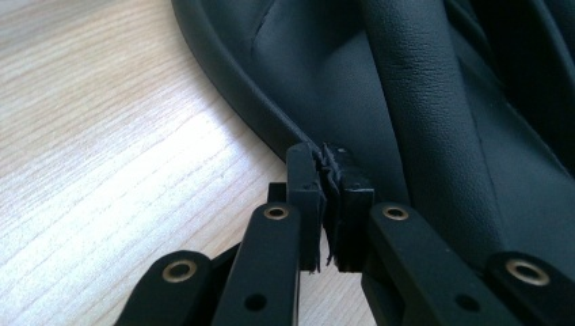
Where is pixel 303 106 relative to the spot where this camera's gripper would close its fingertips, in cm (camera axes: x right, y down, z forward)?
(-0.4, -2.4, 0.3)

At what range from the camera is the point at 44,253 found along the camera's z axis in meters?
0.10

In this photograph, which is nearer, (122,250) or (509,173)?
(122,250)

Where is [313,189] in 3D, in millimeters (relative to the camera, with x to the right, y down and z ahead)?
(7, 7, 78)

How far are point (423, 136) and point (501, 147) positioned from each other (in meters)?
0.10

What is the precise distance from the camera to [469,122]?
0.315ft

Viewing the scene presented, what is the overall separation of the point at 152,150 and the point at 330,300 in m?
0.10

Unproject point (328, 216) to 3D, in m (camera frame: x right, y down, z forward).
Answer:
(0.012, 0.016, 0.088)

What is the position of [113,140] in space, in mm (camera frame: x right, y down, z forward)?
(-69, -9, 116)

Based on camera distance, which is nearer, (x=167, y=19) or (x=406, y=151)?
(x=406, y=151)

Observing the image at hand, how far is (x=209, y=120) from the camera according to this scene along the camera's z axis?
12.8cm

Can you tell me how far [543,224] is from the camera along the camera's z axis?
0.16m

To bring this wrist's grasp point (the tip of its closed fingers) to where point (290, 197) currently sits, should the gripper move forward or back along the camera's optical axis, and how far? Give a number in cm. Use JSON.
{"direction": "back", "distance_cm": 3.3}

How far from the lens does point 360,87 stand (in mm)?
140

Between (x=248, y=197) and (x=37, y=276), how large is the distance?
77mm

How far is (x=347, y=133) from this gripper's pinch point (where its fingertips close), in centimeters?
2.3

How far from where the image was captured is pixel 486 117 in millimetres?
166

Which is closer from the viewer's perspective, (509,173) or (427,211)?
(427,211)

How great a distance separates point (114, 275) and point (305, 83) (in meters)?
0.11

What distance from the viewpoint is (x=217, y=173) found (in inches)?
4.85

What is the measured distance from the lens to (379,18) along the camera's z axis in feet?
0.32

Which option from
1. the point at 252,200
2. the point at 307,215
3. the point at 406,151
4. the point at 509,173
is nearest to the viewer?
the point at 307,215

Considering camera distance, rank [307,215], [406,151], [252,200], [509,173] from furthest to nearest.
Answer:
[509,173] > [252,200] > [406,151] > [307,215]

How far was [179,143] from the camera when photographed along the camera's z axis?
0.401ft

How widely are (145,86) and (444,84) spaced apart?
0.377 feet

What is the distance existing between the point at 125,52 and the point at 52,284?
9.3 cm

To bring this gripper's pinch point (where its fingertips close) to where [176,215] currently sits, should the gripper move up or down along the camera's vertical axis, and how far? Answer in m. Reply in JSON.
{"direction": "down", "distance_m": 0.018}
